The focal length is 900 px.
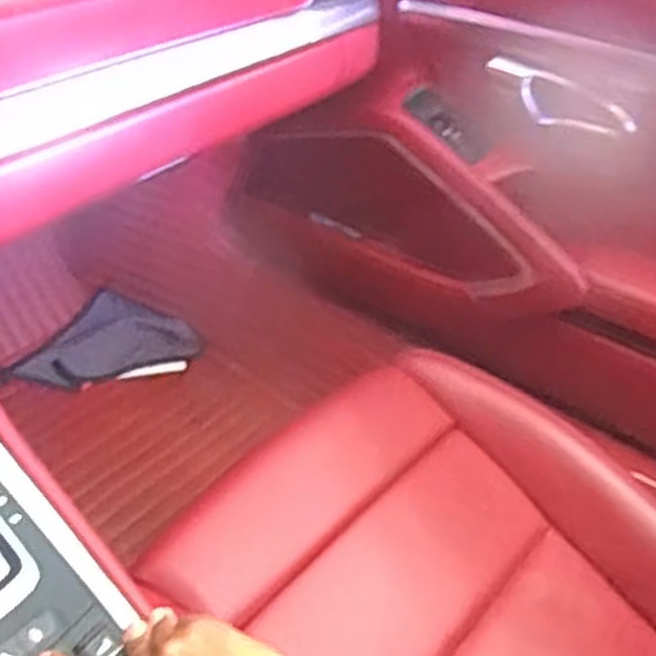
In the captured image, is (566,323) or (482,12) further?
(566,323)

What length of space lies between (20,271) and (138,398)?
23.1 centimetres

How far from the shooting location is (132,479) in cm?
108.8

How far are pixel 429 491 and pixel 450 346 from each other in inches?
13.25

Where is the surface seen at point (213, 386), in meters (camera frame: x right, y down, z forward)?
(-0.156, 0.080, 1.222)

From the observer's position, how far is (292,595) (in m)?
0.746

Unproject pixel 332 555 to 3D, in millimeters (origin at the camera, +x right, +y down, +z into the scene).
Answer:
(4, 196, 778)

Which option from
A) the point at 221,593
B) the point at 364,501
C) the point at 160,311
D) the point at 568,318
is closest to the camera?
the point at 221,593

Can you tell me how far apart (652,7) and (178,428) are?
2.396ft

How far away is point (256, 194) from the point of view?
3.799ft

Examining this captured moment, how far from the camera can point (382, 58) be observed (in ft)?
3.282

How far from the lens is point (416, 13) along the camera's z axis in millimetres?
978

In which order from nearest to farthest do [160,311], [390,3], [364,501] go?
[364,501], [390,3], [160,311]

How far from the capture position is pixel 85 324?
4.096 ft

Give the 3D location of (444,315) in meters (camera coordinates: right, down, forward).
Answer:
(0.146, -0.015, 1.149)

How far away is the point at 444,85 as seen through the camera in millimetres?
980

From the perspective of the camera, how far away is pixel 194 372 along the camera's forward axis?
48.71 inches

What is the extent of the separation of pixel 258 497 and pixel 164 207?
531 mm

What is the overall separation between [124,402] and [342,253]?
1.143ft

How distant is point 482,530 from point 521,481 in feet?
0.275

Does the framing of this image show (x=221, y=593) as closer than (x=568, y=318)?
Yes

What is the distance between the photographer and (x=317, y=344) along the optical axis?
120.3 centimetres

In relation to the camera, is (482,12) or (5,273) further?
(5,273)
